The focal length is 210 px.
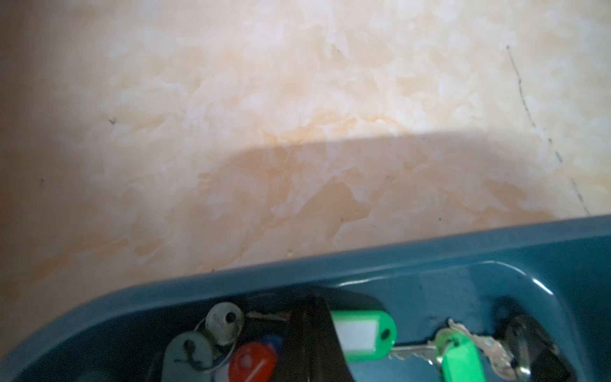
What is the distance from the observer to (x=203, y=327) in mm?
104

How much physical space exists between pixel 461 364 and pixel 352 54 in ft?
0.61

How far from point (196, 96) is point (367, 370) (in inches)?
7.04

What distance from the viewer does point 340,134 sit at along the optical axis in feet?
0.47

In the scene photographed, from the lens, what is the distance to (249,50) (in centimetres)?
15.1

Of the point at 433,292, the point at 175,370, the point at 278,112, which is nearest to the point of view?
the point at 175,370

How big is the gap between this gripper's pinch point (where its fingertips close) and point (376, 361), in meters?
0.05

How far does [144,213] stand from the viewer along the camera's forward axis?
0.397ft

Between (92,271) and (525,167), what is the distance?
0.27m

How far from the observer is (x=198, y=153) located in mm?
131

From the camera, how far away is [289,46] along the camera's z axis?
0.15m

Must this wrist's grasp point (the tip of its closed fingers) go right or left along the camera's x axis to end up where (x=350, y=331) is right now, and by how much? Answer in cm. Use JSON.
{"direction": "right", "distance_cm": 2.1}

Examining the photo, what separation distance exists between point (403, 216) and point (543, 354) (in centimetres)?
9.4

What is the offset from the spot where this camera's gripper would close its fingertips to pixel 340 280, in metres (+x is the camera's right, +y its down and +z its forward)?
(0.017, -0.003, 0.022)

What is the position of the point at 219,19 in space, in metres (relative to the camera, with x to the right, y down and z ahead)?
(-0.065, -0.114, 0.155)

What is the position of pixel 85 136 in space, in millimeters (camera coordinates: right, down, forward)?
(-134, -29, 128)

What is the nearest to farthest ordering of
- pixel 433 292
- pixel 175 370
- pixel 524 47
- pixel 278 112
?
pixel 175 370, pixel 433 292, pixel 278 112, pixel 524 47

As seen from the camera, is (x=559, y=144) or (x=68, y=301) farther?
(x=559, y=144)

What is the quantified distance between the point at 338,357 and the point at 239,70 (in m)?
0.16

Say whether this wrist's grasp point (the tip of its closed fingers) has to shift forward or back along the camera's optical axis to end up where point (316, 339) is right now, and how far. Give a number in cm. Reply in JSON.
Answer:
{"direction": "back", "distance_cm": 2.5}

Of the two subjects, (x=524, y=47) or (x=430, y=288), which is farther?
(x=524, y=47)

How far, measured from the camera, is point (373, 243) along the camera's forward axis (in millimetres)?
127

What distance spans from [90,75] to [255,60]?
104 millimetres

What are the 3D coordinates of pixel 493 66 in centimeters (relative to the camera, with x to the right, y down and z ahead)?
(14.2, -8.8, 16.5)

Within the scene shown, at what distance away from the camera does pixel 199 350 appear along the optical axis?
0.10m

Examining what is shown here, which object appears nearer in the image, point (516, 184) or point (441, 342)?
point (441, 342)

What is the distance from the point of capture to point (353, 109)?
14.7cm
